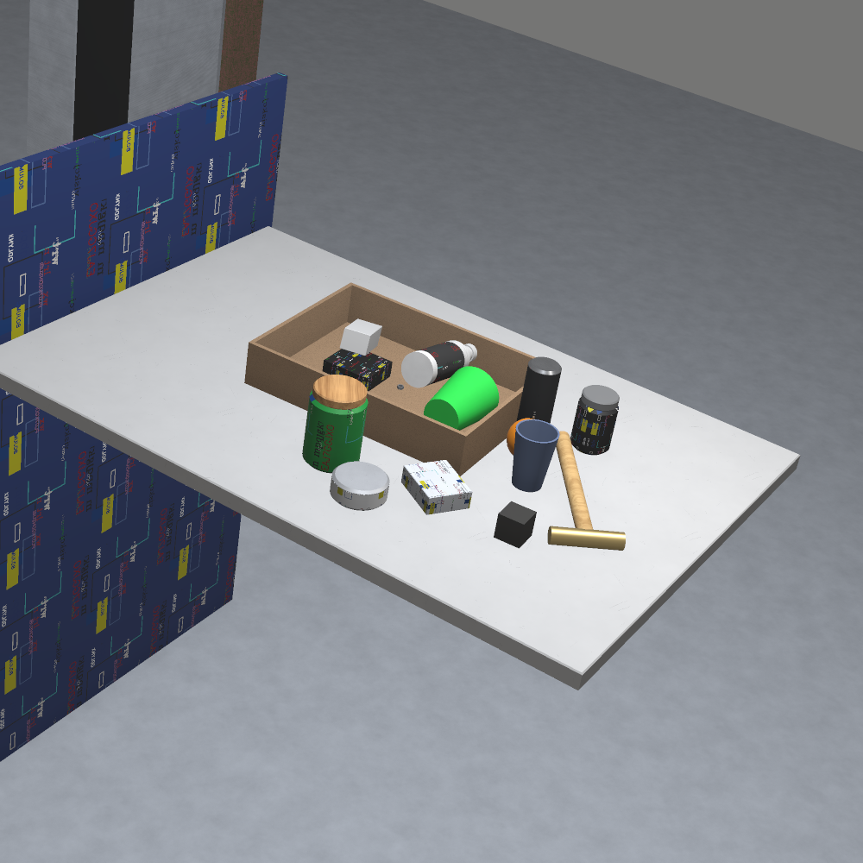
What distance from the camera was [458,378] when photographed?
2.619m

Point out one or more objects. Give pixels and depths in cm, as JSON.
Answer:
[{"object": "jar", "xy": [595, 419], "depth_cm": 260.5}, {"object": "cup", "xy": [463, 399], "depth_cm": 258.2}]

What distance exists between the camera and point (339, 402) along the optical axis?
242.3 centimetres

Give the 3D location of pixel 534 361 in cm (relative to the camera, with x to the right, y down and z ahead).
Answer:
(16.1, -11.0, 260.0)

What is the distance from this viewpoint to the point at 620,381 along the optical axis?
9.406 feet

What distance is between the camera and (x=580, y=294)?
17.179ft

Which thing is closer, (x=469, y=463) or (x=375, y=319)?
(x=469, y=463)

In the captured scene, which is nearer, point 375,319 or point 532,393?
point 532,393

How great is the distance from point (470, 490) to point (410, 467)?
10.0cm

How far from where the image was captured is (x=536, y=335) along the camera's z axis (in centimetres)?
495.7

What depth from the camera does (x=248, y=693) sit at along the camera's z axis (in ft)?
11.196

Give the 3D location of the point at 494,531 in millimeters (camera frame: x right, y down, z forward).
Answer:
(91, 144, 2403)

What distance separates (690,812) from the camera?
3304 mm

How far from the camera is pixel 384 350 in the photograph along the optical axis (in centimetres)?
283.1

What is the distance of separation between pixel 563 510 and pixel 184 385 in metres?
0.636

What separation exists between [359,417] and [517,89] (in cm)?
456.8

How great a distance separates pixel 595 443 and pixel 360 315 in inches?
19.98
